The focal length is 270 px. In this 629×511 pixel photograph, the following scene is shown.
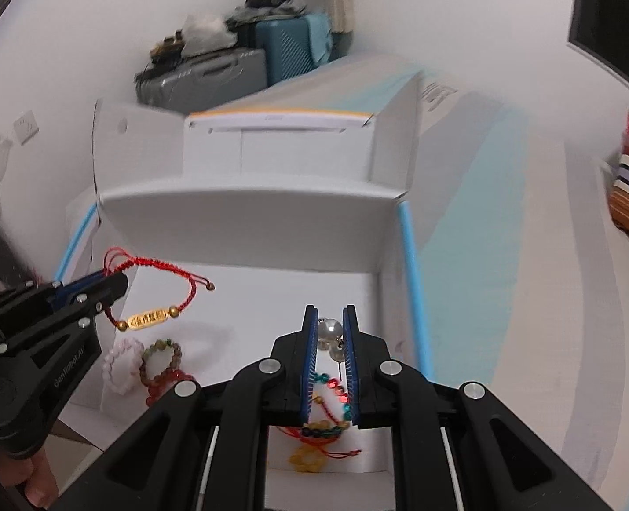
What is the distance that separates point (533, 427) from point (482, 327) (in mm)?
146

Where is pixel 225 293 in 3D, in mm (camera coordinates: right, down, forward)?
(-104, 44, 301)

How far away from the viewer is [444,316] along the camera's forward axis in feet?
0.91

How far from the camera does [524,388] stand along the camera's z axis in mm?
210

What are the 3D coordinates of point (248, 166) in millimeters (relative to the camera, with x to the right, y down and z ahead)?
(-115, -150, 437)

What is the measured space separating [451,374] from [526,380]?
0.345 feet

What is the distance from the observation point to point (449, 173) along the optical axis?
18.80 inches

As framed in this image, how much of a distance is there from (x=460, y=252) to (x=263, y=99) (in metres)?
0.66

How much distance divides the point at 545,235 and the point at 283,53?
3.390ft

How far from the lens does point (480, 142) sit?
0.59 meters

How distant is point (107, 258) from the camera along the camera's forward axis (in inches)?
10.18

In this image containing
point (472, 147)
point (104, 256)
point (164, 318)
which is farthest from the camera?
point (472, 147)

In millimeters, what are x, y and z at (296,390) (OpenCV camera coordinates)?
(-6, 38, 70)

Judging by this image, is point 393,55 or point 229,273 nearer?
point 229,273

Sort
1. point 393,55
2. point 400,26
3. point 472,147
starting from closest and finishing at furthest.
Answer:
point 472,147 < point 400,26 < point 393,55

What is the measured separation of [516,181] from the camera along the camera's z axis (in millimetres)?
481

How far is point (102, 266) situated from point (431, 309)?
39.1 centimetres

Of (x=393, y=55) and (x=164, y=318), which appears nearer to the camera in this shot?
(x=164, y=318)

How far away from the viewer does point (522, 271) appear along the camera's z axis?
31.6cm

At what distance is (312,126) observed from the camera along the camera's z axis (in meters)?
0.41

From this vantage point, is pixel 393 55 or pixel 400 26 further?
pixel 393 55

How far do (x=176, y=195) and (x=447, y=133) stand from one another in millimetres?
672

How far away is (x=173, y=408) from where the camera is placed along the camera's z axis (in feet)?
0.18
